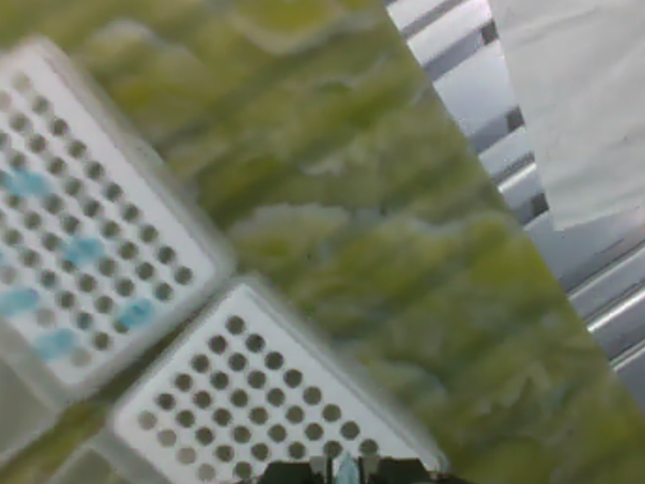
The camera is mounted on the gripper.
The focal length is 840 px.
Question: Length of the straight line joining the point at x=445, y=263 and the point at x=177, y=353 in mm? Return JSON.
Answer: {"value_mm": 132}

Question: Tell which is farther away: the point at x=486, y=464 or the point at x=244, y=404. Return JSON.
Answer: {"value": "point at x=486, y=464"}

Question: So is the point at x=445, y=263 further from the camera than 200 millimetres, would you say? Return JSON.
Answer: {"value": true}

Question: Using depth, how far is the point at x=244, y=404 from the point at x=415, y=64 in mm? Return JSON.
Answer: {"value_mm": 171}

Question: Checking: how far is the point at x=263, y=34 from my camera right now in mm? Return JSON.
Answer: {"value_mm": 389}

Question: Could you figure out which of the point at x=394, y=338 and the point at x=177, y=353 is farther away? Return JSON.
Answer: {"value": "point at x=394, y=338"}

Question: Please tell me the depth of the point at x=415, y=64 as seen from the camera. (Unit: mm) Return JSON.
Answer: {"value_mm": 390}

